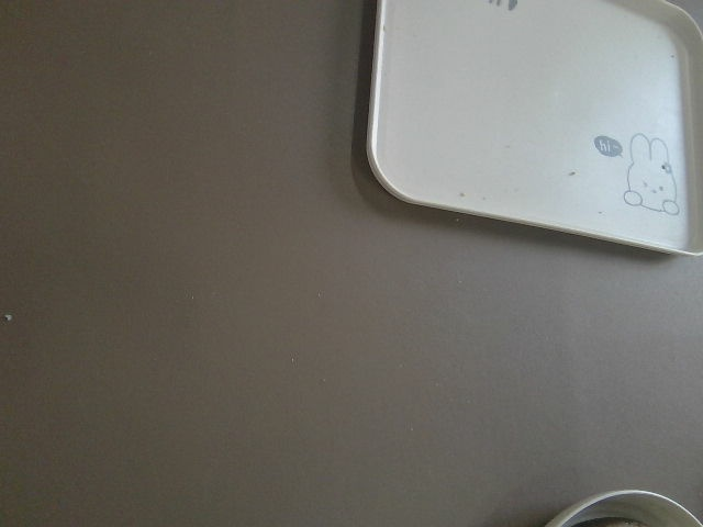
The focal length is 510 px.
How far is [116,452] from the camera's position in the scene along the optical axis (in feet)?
0.816

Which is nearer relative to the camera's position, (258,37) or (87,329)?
(87,329)

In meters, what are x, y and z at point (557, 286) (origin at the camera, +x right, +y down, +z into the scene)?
(0.145, 0.014, 0.362)

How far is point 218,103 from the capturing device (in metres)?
0.293

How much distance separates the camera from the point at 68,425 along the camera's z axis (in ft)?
0.798

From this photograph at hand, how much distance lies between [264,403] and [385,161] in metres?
0.164

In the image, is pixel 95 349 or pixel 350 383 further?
pixel 350 383

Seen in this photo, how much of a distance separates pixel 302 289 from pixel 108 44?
0.558 feet

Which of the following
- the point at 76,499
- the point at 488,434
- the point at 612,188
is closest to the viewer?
the point at 76,499

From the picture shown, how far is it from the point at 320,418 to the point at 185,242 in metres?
0.123

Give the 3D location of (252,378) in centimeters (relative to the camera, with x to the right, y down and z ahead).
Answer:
(-5.4, 6.1, 27.7)

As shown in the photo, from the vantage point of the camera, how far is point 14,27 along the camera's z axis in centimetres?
26.1

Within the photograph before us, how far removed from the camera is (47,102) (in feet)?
0.856

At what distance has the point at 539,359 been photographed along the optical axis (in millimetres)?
347

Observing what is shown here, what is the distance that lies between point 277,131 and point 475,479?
24.4cm

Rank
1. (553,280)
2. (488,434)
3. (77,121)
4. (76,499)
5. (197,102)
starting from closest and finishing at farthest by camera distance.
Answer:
(76,499) → (77,121) → (197,102) → (488,434) → (553,280)

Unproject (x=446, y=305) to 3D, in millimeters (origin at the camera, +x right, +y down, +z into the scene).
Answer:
(60, 25, 327)

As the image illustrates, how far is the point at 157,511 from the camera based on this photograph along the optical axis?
0.251 meters

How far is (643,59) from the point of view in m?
0.429

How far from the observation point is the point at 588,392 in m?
0.357

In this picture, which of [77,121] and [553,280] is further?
[553,280]

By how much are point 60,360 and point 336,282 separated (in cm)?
14.7

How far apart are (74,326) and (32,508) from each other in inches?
3.32
